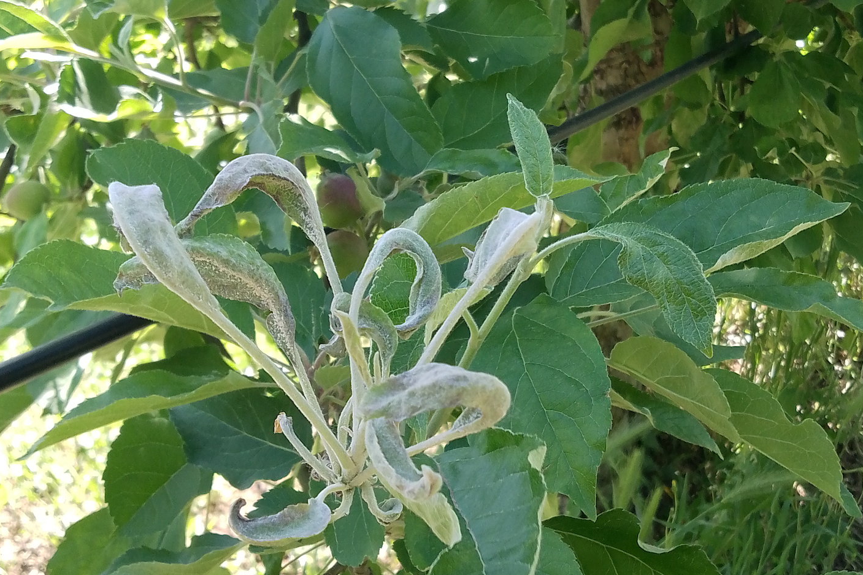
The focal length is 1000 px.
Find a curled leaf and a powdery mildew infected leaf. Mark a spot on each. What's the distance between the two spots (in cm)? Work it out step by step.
Curled leaf: at (230, 282), depth ~ 30.6 cm
Powdery mildew infected leaf: at (273, 186), depth ~ 30.6 cm
Difference across the image ~ 3.2 cm
Depth difference = 30.6 - 30.6 = 0.0 cm
Straight-line distance = sqrt(difference across the image**2 + depth difference**2) = sqrt(3.2**2 + 0.0**2) = 3.2 cm
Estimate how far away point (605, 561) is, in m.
0.441
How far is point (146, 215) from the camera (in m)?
0.269
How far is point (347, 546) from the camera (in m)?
0.395
